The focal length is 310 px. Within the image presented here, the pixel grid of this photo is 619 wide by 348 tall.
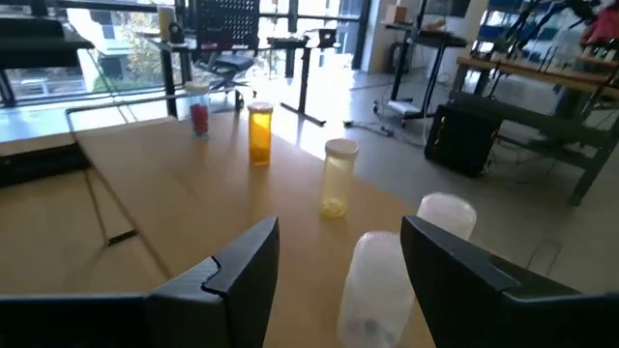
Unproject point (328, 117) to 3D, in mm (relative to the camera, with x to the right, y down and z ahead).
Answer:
(131, -593, 3270)

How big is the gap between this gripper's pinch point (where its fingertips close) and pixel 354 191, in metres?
0.195

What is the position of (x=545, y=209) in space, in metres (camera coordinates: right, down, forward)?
(1.659, 0.254, 2.244)

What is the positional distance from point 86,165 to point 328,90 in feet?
12.563

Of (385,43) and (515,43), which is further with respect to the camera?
(385,43)

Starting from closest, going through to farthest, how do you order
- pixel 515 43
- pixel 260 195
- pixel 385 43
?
pixel 260 195 < pixel 515 43 < pixel 385 43

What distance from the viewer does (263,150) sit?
0.321 m

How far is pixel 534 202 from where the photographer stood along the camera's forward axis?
90.89 inches

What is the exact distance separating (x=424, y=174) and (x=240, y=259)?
8.402 ft

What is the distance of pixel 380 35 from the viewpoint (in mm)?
4895

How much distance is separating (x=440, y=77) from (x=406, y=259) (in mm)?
4241

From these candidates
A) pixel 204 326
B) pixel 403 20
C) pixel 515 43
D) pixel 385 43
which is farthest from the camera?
pixel 385 43

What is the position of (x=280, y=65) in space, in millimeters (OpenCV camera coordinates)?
(-470, -1432, 4105)

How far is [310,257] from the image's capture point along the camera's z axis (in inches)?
8.66

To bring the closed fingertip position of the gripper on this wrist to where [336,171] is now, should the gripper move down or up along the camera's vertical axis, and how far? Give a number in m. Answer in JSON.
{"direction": "up", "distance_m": 0.021}

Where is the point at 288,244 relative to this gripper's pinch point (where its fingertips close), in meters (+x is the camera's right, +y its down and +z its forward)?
(-0.030, 0.033, 0.120)

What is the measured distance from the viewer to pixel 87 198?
1.555ft

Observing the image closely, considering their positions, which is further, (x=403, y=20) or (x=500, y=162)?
(x=403, y=20)

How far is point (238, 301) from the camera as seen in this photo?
0.064 meters

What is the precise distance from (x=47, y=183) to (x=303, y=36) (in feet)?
8.365

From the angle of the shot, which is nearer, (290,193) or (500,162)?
(290,193)

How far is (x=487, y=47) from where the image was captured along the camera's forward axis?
2998 millimetres

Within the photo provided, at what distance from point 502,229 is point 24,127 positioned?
3.467 m

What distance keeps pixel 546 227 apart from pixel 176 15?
282.9 centimetres

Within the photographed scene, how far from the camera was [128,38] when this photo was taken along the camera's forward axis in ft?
9.953

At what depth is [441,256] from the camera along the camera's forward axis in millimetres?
79

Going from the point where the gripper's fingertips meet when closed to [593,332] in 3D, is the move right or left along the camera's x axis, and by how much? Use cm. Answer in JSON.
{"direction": "right", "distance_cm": 2.6}
